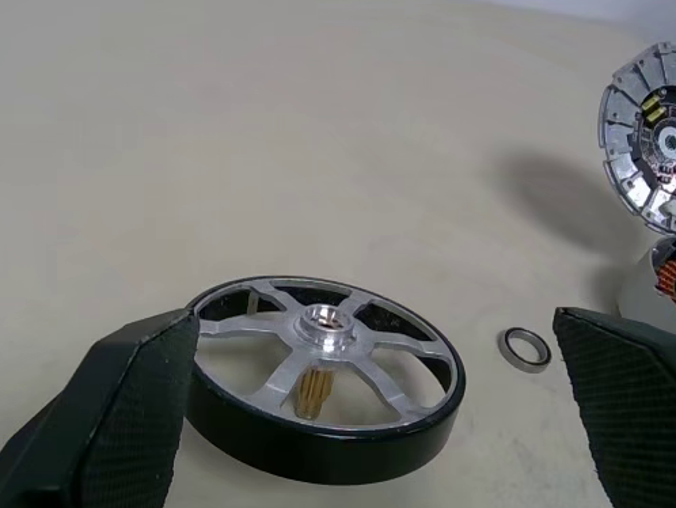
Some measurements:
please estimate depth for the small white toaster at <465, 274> No small white toaster in this image
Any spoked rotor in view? Yes
